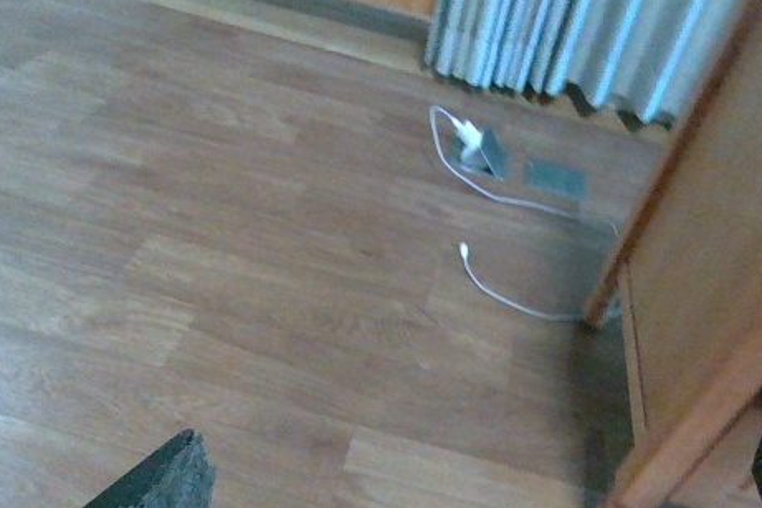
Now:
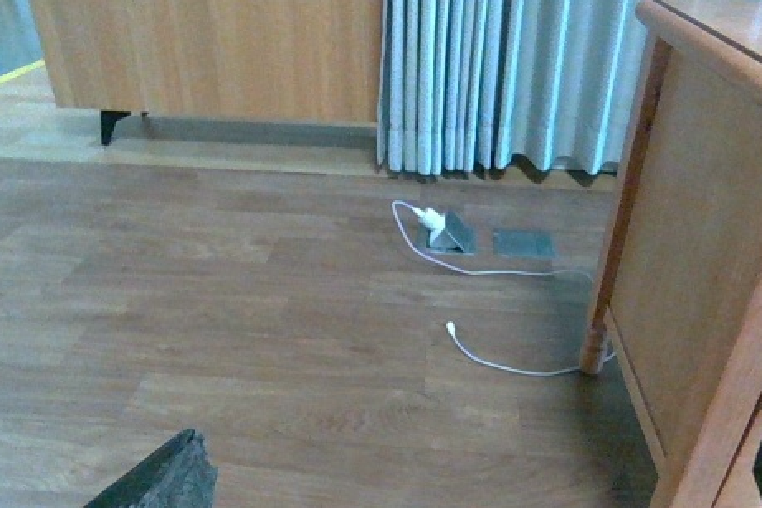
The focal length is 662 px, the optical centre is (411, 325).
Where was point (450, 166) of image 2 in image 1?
[499, 80]
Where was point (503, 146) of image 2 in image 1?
[558, 71]
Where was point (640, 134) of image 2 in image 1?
[705, 94]
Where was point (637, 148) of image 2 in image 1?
[699, 107]
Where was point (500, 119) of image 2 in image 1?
[561, 42]
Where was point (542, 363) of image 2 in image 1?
[546, 305]
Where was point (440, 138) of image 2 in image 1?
[495, 48]
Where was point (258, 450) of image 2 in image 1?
[250, 333]
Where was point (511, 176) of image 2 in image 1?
[560, 104]
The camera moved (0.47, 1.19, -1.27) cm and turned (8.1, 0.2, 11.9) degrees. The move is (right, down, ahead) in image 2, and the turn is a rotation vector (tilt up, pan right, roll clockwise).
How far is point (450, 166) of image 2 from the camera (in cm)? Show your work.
In image 1: (499, 80)
Lens distortion: small
With the camera's turn undone = (499, 80) rotated by (-8.1, -0.2, -11.9) degrees = (452, 169)
Disparity in y = 169 - 166 = 3 px, too small to triangulate
Depth by eye ≈ 165.2 cm
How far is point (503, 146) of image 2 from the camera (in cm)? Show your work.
In image 1: (558, 71)
Lens distortion: small
With the camera's turn undone = (558, 71) rotated by (-8.1, -0.2, -11.9) degrees = (505, 150)
Disparity in y = 150 - 146 = 4 px, too small to triangulate
Depth by eye ≈ 163.7 cm
